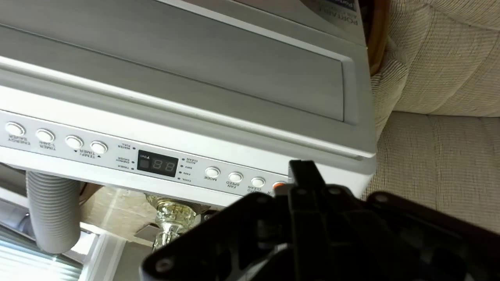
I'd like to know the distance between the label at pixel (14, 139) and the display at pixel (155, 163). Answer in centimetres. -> About 13.1 centimetres.
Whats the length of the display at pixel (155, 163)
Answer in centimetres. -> It comes to about 4.0 centimetres.
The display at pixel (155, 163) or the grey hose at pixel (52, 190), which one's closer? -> The display is closer.
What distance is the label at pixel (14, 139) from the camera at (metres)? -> The label at pixel (14, 139) sits about 0.274 metres away.
